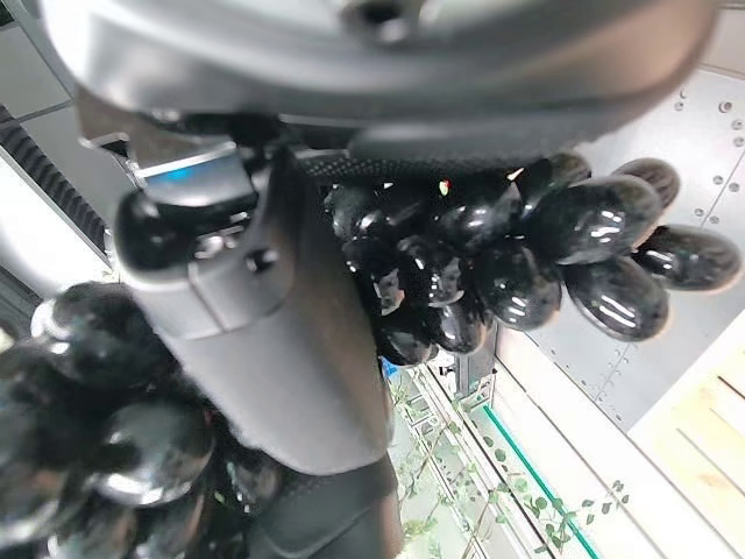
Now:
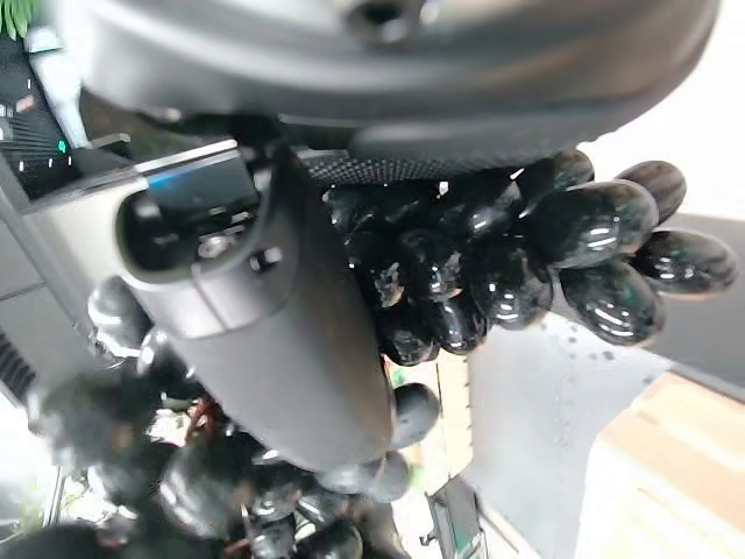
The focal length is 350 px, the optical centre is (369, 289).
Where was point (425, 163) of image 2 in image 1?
on the gripper
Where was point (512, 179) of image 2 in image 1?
moved
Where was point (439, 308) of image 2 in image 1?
moved
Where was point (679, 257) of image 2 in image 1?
moved
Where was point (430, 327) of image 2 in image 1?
on the gripper
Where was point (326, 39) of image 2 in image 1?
on the gripper
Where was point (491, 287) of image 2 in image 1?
moved
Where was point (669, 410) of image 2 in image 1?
out of view
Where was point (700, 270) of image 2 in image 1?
moved
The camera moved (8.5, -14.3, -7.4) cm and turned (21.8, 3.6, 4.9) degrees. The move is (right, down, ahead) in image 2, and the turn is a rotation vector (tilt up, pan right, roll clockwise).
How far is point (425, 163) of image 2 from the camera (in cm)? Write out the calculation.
Same point in image 1: it moves with the camera, so can't triangulate
Estimated depth: about 7.7 cm
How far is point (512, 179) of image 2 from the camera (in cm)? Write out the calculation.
Same point in image 1: it moved, so can't triangulate
Estimated depth: about 9.3 cm
